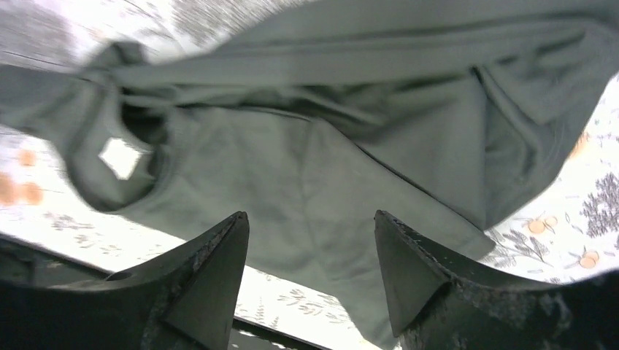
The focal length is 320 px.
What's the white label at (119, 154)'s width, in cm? About 3.0 cm, judging by the image.
